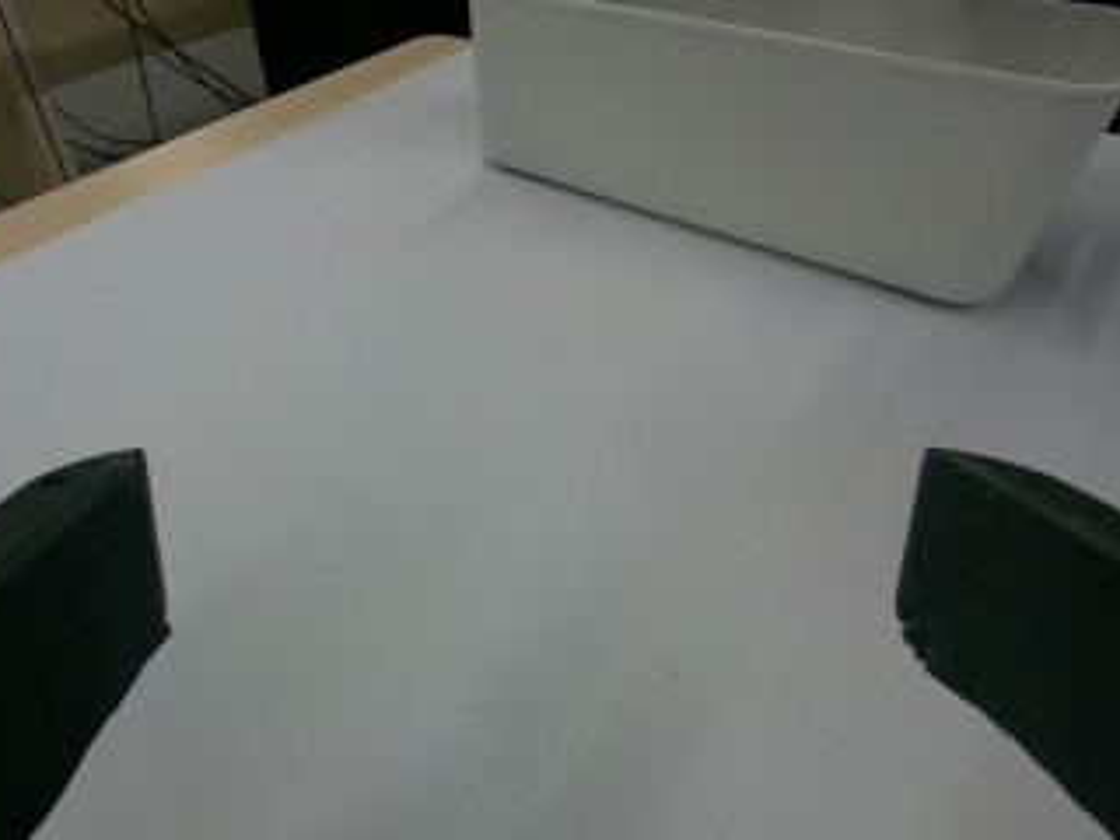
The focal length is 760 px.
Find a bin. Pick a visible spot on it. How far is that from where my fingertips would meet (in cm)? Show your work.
Where the fingertips would meet: at (538, 463), depth ≈ 11.2 cm
Bin: at (810, 159), depth ≈ 31.5 cm
Forward = object depth - fingertip depth = 31.5 - 11.2 = 20.3 cm
Right of the fingertips ≈ 13.3 cm
Down from the fingertips ≈ -11.5 cm
Total distance = sqrt(forward^2 + right^2 + down^2) = sqrt(20.3^2 + 13.3^2 + (-11.5)^2) = 26.9 cm
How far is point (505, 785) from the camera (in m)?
0.183
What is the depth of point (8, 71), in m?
1.419
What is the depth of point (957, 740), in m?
0.189
